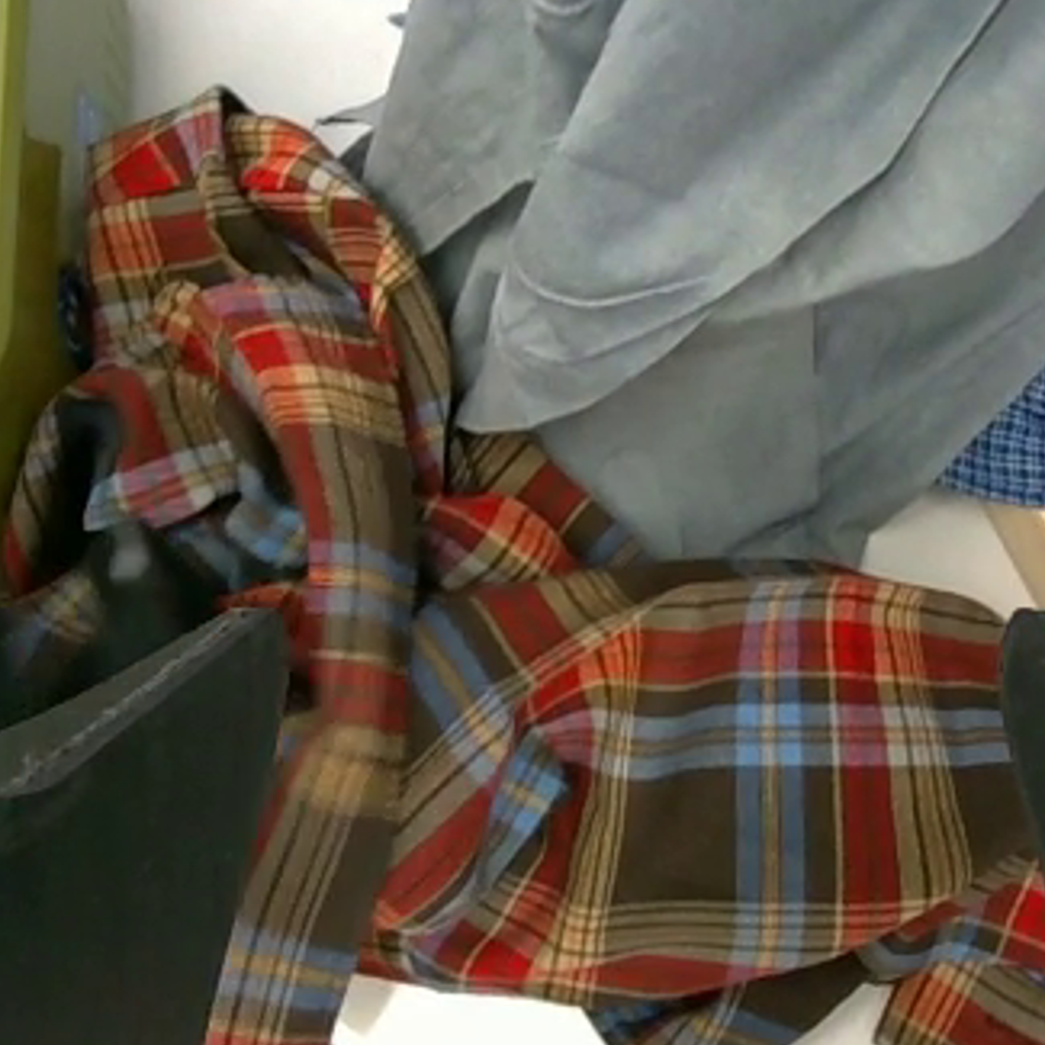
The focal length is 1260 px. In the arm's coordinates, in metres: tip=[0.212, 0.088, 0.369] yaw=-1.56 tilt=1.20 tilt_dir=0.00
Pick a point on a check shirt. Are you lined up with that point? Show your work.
Check shirt: at (696, 799)
Where the gripper would land, going straight down: (638, 801)
Offset right in the picture ≈ 0.018 m
Offset up in the picture ≈ 0.001 m
Picture right, in the arm's axes = (cos(yaw), sin(yaw)) = (cos(-1.56), sin(-1.56)) = (0.011, -1.000)
Picture up, in the arm's axes = (-sin(yaw), cos(yaw)) = (1.000, 0.011)
Move = offset right × picture right + offset up × picture up = 0.018 × (0.011, -1.000) + 0.001 × (1.000, 0.011) = (0.001, -0.018) m
Target = tip + move = (0.212, 0.088) + (0.001, -0.018) = (0.213, 0.070) m
Distance to move = √(0.001² + (-0.018)²) = 0.018 m
Lined up (within 0.02 m)? 0.018 < 0.02, so yes
